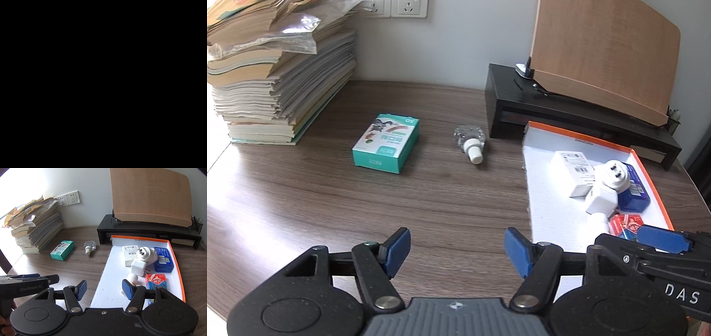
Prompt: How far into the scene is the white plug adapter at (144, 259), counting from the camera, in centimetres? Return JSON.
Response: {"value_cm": 25.2}

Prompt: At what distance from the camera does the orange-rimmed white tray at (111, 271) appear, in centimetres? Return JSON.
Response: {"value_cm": 30.6}

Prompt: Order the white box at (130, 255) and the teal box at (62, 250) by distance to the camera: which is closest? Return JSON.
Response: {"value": "white box"}

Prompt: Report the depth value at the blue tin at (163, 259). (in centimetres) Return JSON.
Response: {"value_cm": 26.1}

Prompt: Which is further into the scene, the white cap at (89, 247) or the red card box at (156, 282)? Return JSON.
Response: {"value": "white cap"}

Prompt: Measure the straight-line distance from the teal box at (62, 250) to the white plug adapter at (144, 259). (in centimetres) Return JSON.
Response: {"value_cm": 32.1}

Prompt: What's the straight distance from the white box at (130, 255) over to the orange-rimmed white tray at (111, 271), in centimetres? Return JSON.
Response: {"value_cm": 7.9}

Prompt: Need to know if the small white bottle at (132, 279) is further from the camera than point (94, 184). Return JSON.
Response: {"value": false}

